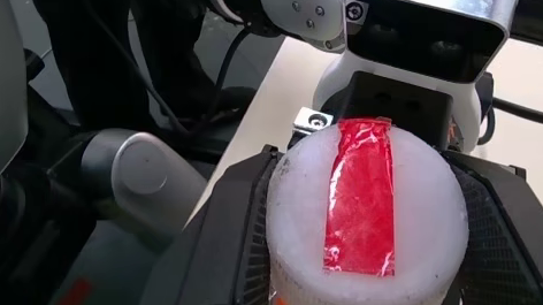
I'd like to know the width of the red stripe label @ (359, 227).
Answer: 0.011 m or so.
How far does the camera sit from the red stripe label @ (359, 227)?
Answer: Depth: 0.076 m.
